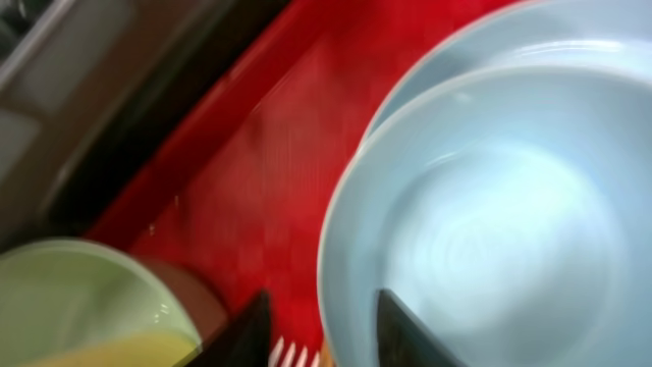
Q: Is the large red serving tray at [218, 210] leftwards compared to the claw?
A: Yep.
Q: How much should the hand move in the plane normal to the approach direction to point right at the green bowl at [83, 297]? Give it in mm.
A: 113 mm to the left and 42 mm down.
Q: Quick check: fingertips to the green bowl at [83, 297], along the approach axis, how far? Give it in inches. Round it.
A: 2 in.
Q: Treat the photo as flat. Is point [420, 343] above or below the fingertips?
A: Below.
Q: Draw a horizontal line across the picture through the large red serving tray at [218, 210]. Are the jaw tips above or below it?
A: Below.
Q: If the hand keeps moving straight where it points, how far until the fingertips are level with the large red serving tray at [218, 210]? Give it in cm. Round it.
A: 6 cm.
